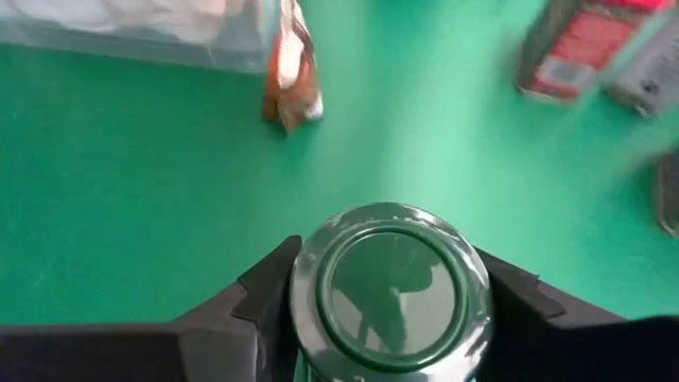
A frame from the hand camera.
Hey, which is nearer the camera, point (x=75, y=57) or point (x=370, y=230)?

Point (x=370, y=230)

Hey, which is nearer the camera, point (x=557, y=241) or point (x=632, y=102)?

Point (x=557, y=241)

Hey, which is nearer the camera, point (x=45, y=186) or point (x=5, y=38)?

Point (x=45, y=186)

